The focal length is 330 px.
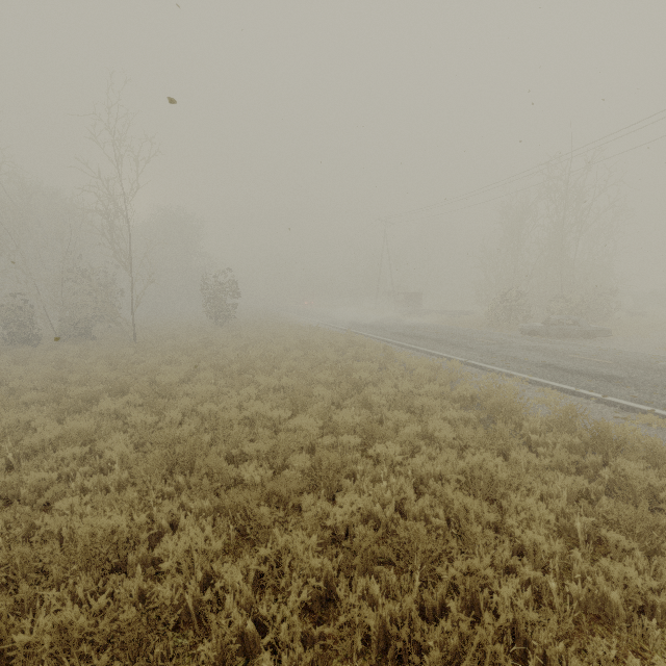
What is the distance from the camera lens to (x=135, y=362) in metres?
14.7

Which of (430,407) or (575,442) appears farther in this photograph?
(430,407)

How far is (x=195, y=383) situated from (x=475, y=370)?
971 centimetres

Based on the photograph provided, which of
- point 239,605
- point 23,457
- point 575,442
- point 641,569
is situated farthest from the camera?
point 23,457

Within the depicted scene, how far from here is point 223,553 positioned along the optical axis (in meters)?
4.25

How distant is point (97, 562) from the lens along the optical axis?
367cm

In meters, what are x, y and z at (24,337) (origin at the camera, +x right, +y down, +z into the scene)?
(-18.26, 0.28, 19.70)

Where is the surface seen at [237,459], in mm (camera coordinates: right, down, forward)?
(-1823, 2421, 6375)

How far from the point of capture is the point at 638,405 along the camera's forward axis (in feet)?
26.0

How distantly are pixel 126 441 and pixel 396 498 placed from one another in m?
5.55

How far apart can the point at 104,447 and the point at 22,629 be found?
4187 mm

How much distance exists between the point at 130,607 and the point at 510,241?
104 ft

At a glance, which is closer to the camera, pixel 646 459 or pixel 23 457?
pixel 646 459

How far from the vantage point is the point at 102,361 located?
14.1 metres

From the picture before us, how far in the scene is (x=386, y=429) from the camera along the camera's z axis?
6.73 m

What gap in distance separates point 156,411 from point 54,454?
2108 mm

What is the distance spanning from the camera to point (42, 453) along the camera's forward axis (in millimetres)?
6711

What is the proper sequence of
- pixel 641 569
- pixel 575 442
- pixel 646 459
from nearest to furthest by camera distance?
pixel 641 569, pixel 646 459, pixel 575 442

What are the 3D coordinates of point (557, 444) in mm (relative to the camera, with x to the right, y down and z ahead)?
(4014, 2003, 5961)

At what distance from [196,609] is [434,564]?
253 centimetres

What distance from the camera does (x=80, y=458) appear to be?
6.49 m

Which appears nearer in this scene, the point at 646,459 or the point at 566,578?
the point at 566,578

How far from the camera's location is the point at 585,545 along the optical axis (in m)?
4.19
